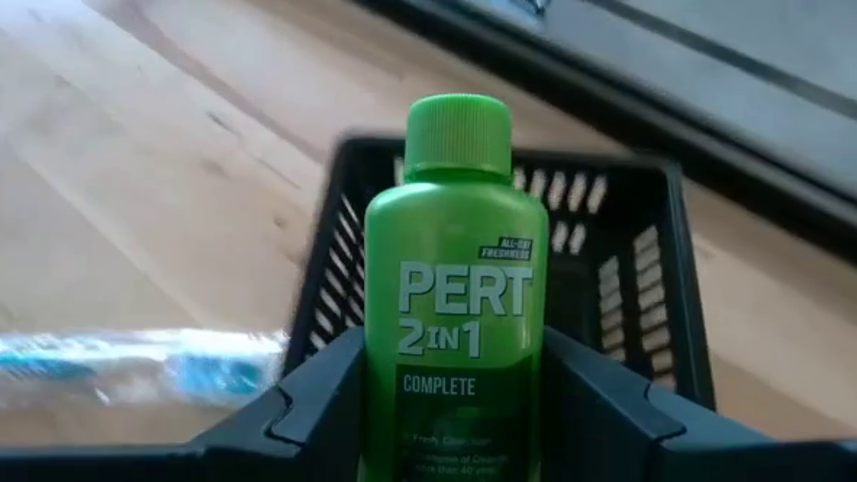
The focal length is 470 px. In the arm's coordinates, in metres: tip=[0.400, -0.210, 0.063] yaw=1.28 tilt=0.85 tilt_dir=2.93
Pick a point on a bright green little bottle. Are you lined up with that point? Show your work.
Bright green little bottle: pixel (453, 318)
Going straight down, the gripper lands at: (454, 340)
Offset right in the picture ≈ -0.001 m
Offset up in the picture ≈ -0.004 m
Picture right, in the arm's axes = (cos(yaw), sin(yaw)) = (cos(1.28), sin(1.28)) = (0.287, 0.958)
Picture up, in the arm's axes = (-sin(yaw), cos(yaw)) = (-0.958, 0.287)
Move = offset right · picture right + offset up · picture up = -0.001 · (0.287, 0.958) + (-0.004) · (-0.958, 0.287) = (0.004, -0.002) m
Goal = tip + move = (0.400, -0.210) + (0.004, -0.002) = (0.404, -0.212) m
Distance to move = √(0.004² + (-0.002)²) = 0.004 m
Lined up (within 0.02 m)? 0.004 < 0.02, so yes
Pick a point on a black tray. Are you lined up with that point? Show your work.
Black tray: pixel (618, 278)
Going straight down, the gripper lands at: (454, 340)
Offset right in the picture ≈ 0.059 m
Offset up in the picture ≈ 0.039 m
Picture right, in the arm's axes = (cos(yaw), sin(yaw)) = (cos(1.28), sin(1.28)) = (0.287, 0.958)
Picture up, in the arm's axes = (-sin(yaw), cos(yaw)) = (-0.958, 0.287)
Move = offset right · picture right + offset up · picture up = 0.059 · (0.287, 0.958) + 0.039 · (-0.958, 0.287) = (-0.020, 0.068) m
Goal = tip + move = (0.400, -0.210) + (-0.020, 0.068) = (0.380, -0.142) m
Distance to move = √((-0.020)² + 0.068²) = 0.071 m
Lined up (within 0.02 m)? 0.071 ≥ 0.02, so no
